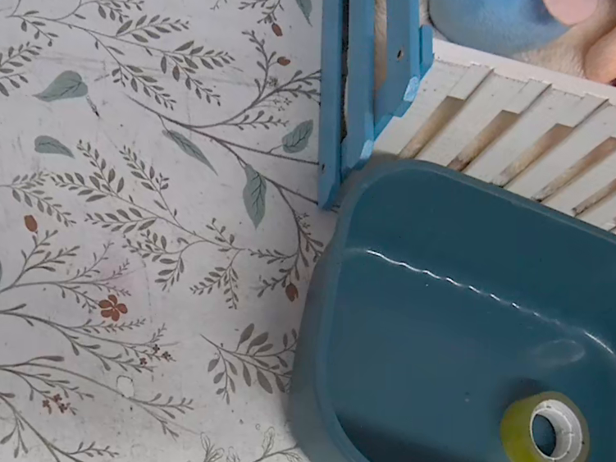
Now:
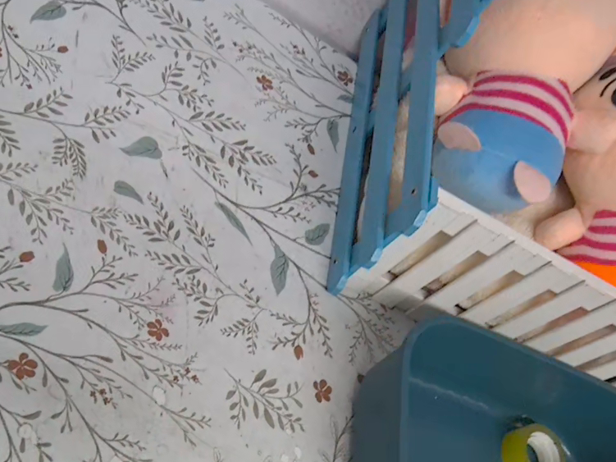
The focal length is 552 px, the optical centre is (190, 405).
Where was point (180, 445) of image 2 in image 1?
[158, 439]
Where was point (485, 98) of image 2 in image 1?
out of view
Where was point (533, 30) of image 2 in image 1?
out of view
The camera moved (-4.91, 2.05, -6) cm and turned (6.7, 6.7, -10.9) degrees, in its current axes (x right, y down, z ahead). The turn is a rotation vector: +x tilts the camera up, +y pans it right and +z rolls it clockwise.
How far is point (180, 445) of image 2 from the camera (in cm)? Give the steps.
Same point in image 1: (158, 439)
Lens distortion: small
Without the rotation = (158, 439) rotated by (-6.7, -6.7, 10.9) degrees = (80, 492)
Disparity in x = 80 − 180 = -100 px
Pixels from centre = 80 − 190 = -110 px
Depth = (focal length × move right − pixels from centre × move ahead) ÷ disparity = (552 × (-4.91) − (-110) × (-6)) ÷ (-100) = (-2710.32 − 660) ÷ (-100) = -3370.32 ÷ (-100) = 33.7 cm
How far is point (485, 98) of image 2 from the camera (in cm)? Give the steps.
Same point in image 1: out of view, so can't triangulate
Depth by eye ≈ 38.6 cm
